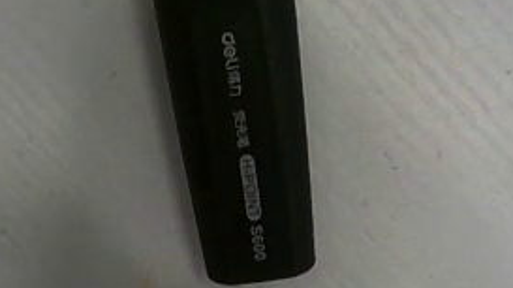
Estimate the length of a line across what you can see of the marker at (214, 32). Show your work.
Actual size ≈ 2.7 cm
Edge pixels: (160, 38), (296, 25)
Size in pixels = √((296 − 160)² + (38 − 25)²) = 137 px
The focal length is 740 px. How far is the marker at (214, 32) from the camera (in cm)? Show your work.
Distance from the camera = focal length × actual size ÷ size in pixels = 740 × 2.7 ÷ 137 = 14.6 cm
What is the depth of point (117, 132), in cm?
16.1
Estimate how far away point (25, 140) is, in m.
0.163
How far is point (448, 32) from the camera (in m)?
0.152
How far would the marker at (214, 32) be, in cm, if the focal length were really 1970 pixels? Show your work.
Distance from the camera = focal length × actual size ÷ size in pixels = 1970 × 2.7 ÷ 137 = 38.8 cm
